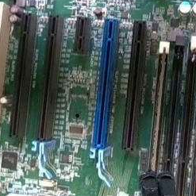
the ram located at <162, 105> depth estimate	21 cm.
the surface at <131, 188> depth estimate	22 cm.
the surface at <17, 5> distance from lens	24 cm.
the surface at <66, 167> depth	23 cm.
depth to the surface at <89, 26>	22 cm.
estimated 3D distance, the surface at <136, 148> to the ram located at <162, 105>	4 cm.
